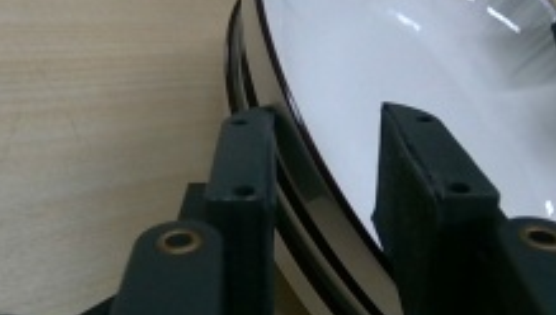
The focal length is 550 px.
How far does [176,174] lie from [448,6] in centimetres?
14.2

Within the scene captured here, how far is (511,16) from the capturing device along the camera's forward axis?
0.23 meters

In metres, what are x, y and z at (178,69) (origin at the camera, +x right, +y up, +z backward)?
(-0.031, 0.028, -0.174)

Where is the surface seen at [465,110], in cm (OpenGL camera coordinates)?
(7.8, 2.0, -22.7)

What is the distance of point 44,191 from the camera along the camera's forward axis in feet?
0.43

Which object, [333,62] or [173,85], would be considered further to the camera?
[333,62]

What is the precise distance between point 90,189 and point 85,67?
39 mm

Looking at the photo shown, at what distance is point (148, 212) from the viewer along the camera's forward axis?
142 millimetres

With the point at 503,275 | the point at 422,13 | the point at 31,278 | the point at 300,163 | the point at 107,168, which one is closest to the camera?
the point at 503,275

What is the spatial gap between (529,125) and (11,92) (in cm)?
19.4

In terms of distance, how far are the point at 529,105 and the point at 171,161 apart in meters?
0.15

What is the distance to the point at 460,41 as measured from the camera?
230mm

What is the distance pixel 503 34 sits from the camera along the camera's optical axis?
0.23m

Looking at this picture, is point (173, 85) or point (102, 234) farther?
point (173, 85)

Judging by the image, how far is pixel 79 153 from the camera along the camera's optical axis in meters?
0.14

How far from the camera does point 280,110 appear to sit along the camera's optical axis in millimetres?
100

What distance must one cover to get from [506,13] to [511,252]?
0.640ft

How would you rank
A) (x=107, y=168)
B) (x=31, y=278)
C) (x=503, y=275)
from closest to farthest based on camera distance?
(x=503, y=275) < (x=31, y=278) < (x=107, y=168)

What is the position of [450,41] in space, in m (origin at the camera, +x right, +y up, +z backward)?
(0.073, 0.049, -0.230)

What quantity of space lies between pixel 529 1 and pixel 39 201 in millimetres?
208

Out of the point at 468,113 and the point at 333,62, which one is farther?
the point at 468,113

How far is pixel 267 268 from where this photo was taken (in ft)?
0.25

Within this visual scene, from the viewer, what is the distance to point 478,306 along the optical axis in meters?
0.07
